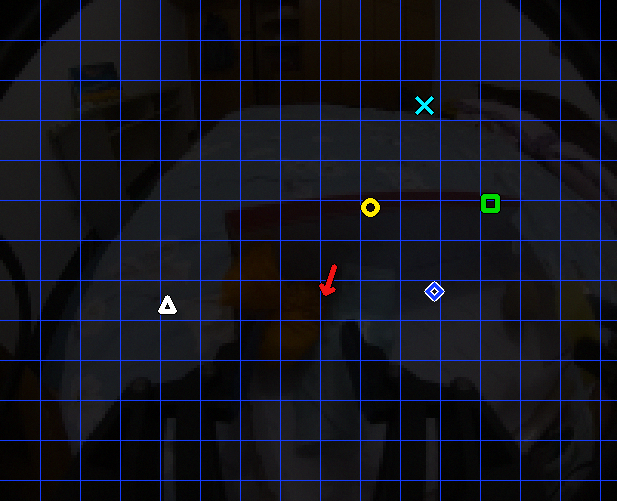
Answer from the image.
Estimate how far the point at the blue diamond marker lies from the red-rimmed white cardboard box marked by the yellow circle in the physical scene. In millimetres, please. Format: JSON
{"result_mm": 113}

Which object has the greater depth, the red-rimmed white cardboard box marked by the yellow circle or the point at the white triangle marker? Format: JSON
{"result": "point at the white triangle marker"}

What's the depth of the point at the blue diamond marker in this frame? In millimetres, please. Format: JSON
{"result_mm": 190}

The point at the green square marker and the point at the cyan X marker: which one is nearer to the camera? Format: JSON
{"result": "point at the green square marker"}

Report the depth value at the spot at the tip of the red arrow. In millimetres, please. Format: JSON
{"result_mm": 175}

